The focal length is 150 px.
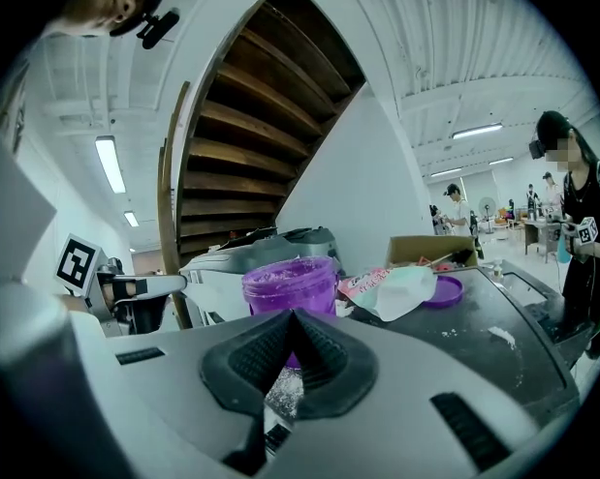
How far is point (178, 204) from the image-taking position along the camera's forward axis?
0.980m

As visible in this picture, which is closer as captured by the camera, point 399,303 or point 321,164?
point 399,303

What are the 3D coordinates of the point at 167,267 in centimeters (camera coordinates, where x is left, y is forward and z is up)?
(127.9, 110.9, -27.6)

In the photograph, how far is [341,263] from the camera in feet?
5.139

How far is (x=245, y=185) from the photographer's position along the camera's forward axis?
4.560 ft

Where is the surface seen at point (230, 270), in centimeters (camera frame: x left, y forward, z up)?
(26.0, 51.0, -11.7)

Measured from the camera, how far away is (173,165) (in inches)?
43.98

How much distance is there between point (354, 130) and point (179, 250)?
2.223m

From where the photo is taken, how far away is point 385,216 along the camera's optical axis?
49.34 inches

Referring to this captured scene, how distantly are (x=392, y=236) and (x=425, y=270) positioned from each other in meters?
1.120

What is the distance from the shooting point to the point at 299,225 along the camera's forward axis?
5.959 ft

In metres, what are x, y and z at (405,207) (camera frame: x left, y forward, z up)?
(-0.959, 1.148, 0.288)

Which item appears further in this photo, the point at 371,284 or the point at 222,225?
the point at 222,225

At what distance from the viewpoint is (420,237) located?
2.480 feet

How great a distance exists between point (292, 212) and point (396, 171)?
1249 millimetres

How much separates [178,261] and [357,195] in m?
1.896

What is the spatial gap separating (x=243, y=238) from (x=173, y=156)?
1299 millimetres

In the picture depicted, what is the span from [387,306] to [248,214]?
1.743 metres

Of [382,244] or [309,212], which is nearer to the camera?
[382,244]

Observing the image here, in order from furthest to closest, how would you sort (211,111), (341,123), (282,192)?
(282,192)
(341,123)
(211,111)

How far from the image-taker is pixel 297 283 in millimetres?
189

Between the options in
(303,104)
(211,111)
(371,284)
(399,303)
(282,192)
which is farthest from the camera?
(282,192)

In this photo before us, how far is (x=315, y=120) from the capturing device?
51.74 inches
